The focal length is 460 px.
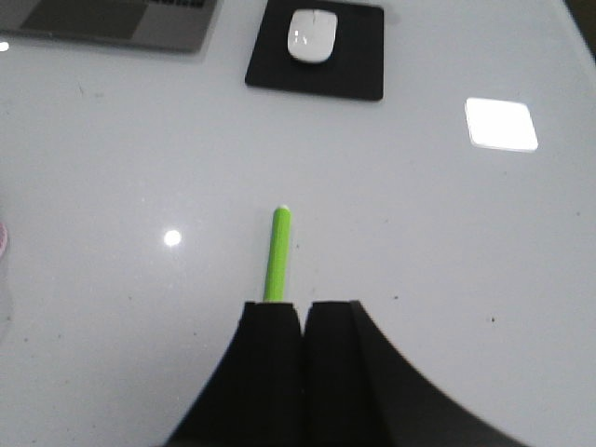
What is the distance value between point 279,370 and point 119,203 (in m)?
0.372

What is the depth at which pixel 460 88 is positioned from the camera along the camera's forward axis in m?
0.541

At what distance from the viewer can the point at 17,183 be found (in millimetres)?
430

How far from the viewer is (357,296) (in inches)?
15.16

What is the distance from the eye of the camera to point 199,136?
1.562 ft

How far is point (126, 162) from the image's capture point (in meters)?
0.451

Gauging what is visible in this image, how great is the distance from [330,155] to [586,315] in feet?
0.874

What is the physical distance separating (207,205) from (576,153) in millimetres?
392

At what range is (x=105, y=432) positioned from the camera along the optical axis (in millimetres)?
318

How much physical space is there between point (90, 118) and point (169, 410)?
12.15 inches

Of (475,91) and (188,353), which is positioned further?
(475,91)

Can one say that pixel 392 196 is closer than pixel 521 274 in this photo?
No

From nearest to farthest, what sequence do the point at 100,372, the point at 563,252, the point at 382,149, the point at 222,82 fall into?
the point at 100,372
the point at 563,252
the point at 382,149
the point at 222,82

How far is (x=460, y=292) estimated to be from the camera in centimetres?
39.2

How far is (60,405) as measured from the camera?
1.069ft

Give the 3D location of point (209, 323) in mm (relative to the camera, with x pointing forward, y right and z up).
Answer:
(365, -68, -88)

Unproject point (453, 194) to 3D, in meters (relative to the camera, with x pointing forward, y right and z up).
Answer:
(0.452, 0.156, 0.018)

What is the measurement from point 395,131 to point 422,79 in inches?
3.84

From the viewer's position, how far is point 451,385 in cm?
34.8

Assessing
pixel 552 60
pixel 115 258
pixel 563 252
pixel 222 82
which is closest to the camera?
pixel 115 258

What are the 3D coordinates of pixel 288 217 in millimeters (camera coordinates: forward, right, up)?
(420, -6, -4)

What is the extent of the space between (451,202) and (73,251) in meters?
0.347

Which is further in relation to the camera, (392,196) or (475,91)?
(475,91)
